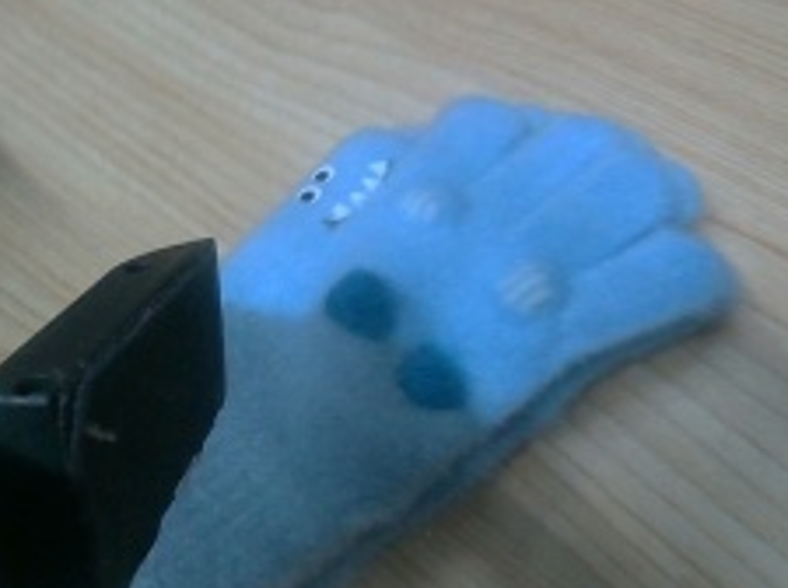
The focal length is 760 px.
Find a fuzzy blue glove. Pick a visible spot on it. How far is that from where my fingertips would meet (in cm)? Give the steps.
Where the fingertips would meet: pixel (503, 309), depth ~ 11.2 cm
Fuzzy blue glove: pixel (478, 260), depth ~ 15.9 cm
Ahead = object depth - fingertip depth = 15.9 - 11.2 = 4.7 cm
Right of the fingertips ~ -0.1 cm
Down from the fingertips ~ -0.7 cm
Distance = sqrt(ahead**2 + right**2 + down**2) = sqrt(4.7**2 + (-0.1)**2 + (-0.7)**2) = 4.8 cm
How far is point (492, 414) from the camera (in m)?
0.14
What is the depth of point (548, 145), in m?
0.18
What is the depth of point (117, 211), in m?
0.20
